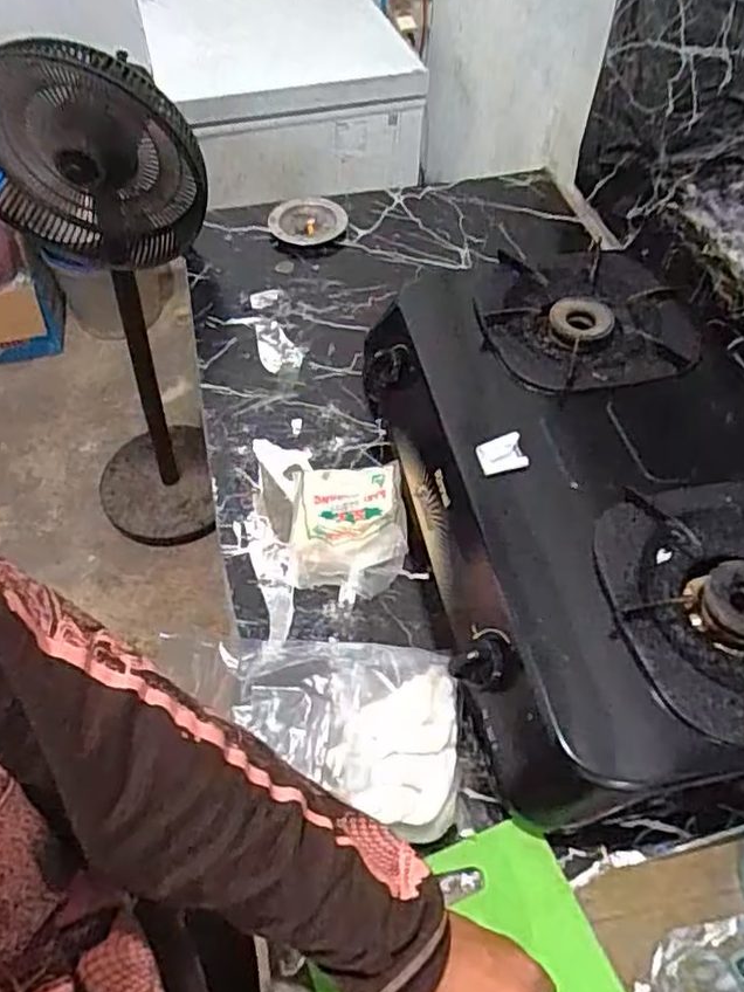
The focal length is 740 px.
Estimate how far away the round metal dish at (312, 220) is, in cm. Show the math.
Edges: (267, 223), (348, 223)
True span ≈ 13.1 cm
Apparent span = 348 − 267 = 81 px
Depth = focal length × true span / apparent span = 740 × 13.1 / 81 = 119.7 cm
